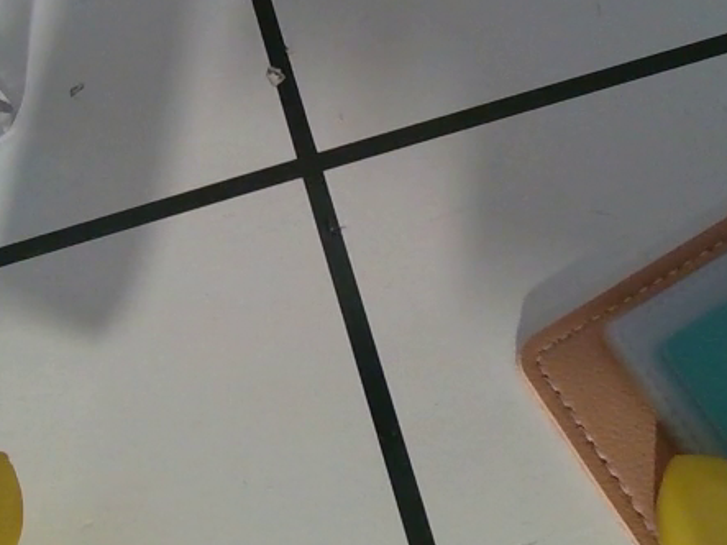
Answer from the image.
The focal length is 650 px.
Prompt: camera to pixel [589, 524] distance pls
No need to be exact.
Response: about 10 cm

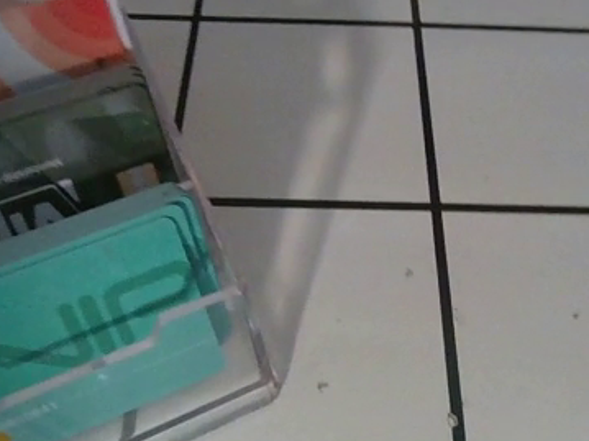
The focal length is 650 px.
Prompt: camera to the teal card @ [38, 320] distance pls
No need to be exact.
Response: about 17 cm

